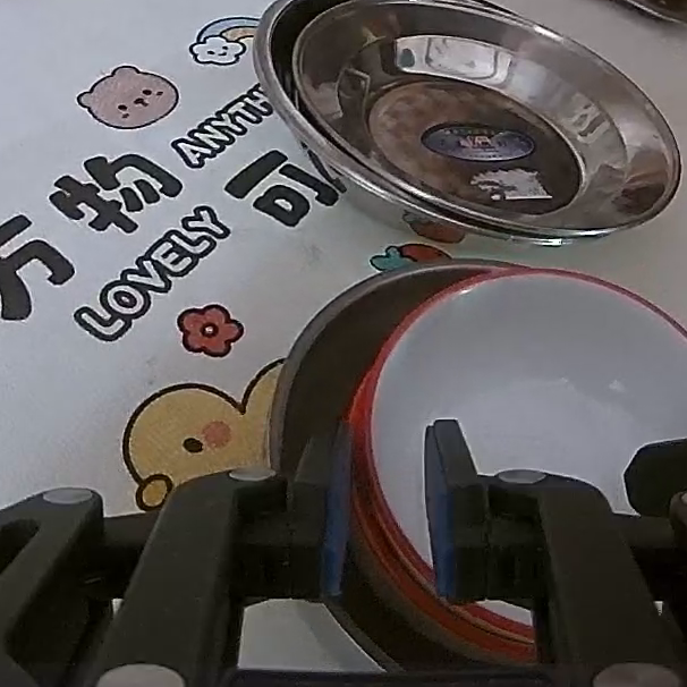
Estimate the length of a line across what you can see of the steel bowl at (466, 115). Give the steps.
Actual span ≈ 15.5 cm
Edge pixels: (292, 77), (681, 162)
Span in pixels = √((681 - 292)² + (162 - 77)²) = 398 px
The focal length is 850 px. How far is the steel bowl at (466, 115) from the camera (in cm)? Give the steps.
Distance = focal length × actual span / span in pixels = 850 × 15.5 / 398 = 33.1 cm
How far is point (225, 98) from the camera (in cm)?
32.6
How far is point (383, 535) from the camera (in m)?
0.15
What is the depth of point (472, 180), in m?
0.32
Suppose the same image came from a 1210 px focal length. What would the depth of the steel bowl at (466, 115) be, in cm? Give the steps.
Distance = focal length × actual span / span in pixels = 1210 × 15.5 / 398 = 47.1 cm
